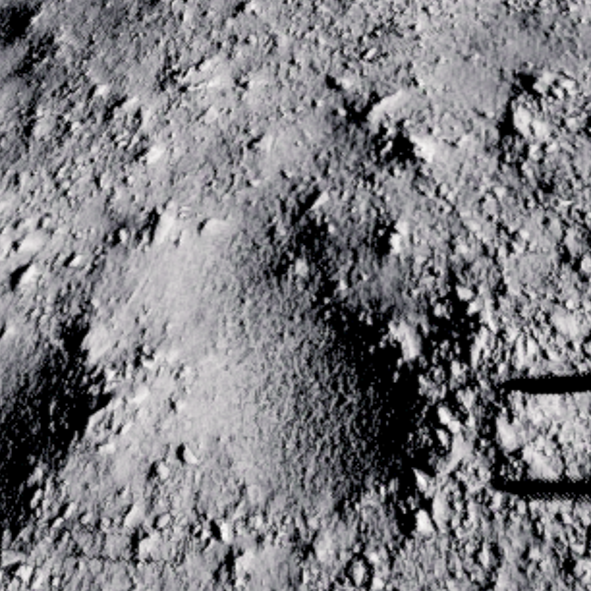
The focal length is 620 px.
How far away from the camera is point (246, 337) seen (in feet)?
6.33

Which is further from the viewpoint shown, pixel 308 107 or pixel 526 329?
pixel 308 107

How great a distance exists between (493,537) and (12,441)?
1400 mm

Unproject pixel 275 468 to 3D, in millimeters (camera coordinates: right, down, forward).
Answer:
(-55, 452, 1729)

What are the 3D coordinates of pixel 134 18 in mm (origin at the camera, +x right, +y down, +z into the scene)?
(-792, -1363, 2878)

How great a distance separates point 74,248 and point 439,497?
150cm

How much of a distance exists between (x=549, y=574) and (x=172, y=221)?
1538mm

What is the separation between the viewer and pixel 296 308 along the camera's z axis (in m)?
1.94

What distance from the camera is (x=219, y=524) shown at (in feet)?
5.57

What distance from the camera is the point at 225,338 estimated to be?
6.38ft

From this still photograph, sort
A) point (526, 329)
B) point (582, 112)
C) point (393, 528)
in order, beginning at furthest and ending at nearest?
1. point (582, 112)
2. point (526, 329)
3. point (393, 528)

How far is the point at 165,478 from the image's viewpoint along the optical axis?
70.4 inches

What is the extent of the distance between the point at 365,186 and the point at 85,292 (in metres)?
1.04

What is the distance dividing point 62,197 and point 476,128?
1.59 meters

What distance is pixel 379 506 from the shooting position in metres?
1.62

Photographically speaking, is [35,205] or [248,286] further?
[35,205]

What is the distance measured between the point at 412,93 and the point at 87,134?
1356 millimetres

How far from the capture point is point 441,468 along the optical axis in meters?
1.63

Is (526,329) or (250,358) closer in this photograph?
(526,329)

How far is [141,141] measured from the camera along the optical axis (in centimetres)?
245

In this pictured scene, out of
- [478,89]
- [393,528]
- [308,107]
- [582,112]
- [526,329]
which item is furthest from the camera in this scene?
[308,107]

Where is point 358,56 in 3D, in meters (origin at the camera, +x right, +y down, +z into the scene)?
(0.25, -0.97, 2.39)

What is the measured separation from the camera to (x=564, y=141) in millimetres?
1982
